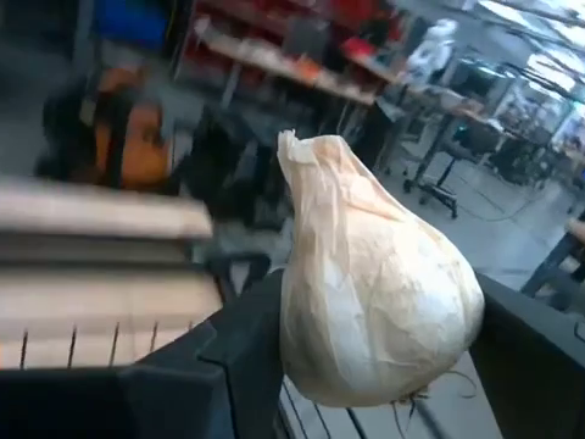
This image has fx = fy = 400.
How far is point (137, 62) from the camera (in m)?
3.172
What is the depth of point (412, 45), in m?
3.982
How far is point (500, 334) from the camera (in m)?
0.083
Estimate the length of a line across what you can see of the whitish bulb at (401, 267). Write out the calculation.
Physical size ≈ 4.3 cm
Edge pixels: (287, 269), (471, 267)
Size in the image = sqrt((471 - 287)^2 + (269 - 267)^2) = 184 px
